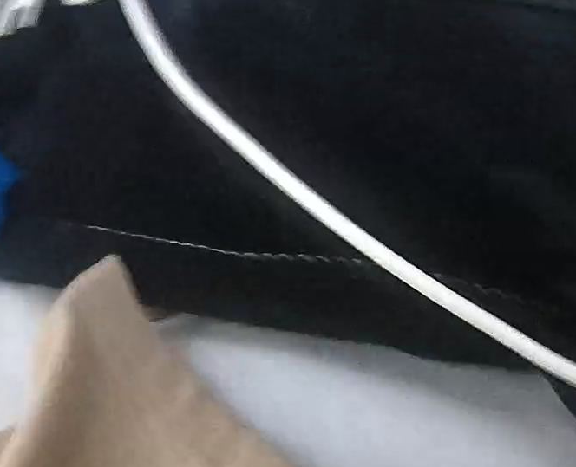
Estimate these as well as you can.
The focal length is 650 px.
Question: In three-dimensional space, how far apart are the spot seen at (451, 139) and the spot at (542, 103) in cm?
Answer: Approximately 2.5 cm

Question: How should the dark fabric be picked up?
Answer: Move the cord aside, then pinch gently.

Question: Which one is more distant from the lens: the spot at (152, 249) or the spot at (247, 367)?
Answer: The spot at (152, 249)

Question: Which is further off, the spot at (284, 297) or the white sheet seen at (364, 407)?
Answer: The spot at (284, 297)

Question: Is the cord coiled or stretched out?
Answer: Stretched out in a gentle curve.

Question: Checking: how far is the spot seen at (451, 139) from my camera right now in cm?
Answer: Approximately 15.8 cm

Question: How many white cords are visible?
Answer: There is one white cord.

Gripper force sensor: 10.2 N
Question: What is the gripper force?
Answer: The gripper force is 10.2 N.

